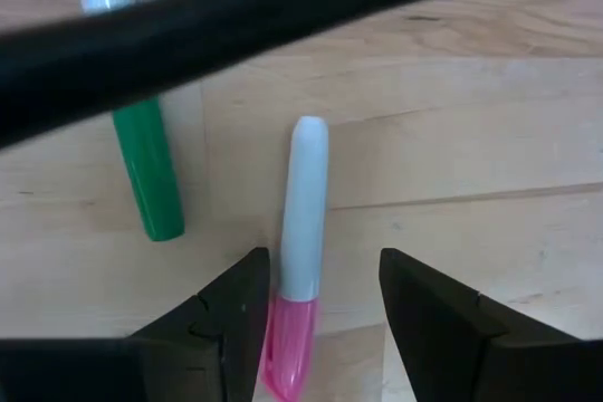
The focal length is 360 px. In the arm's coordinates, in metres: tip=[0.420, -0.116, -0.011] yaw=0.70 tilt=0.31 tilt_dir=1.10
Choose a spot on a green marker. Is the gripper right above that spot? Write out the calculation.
Green marker: at (137, 118)
Going straight down, the gripper lands at: (328, 267)
Offset right in the picture ≈ -0.048 m
Offset up in the picture ≈ 0.043 m
Picture right, in the arm's axes = (cos(yaw), sin(yaw)) = (cos(0.70), sin(0.70)) = (0.765, 0.644)
Picture up, in the arm's axes = (-sin(yaw), cos(yaw)) = (-0.644, 0.765)
Move = offset right × picture right + offset up × picture up = -0.048 × (0.765, 0.644) + 0.043 × (-0.644, 0.765) = (-0.064, 0.002) m
Target = tip + move = (0.420, -0.116) + (-0.064, 0.002) = (0.356, -0.114) m
Distance to move = √((-0.064)² + 0.002²) = 0.064 m
Lined up (within 0.02 m)? 0.064 ≥ 0.02, so no
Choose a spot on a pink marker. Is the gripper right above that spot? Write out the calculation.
Pink marker: at (294, 306)
Going straight down, the gripper lands at: (328, 267)
Offset right in the picture ≈ -0.014 m
Offset up in the picture ≈ -0.007 m
Picture right, in the arm's axes = (cos(yaw), sin(yaw)) = (cos(0.70), sin(0.70)) = (0.765, 0.644)
Picture up, in the arm's axes = (-sin(yaw), cos(yaw)) = (-0.644, 0.765)
Move = offset right × picture right + offset up × picture up = -0.014 × (0.765, 0.644) + (-0.007) × (-0.644, 0.765) = (-0.006, -0.014) m
Target = tip + move = (0.420, -0.116) + (-0.006, -0.014) = (0.414, -0.130) m
Distance to move = √((-0.006)² + (-0.014)²) = 0.015 m
Lined up (within 0.02 m)? 0.015 < 0.02, so yes
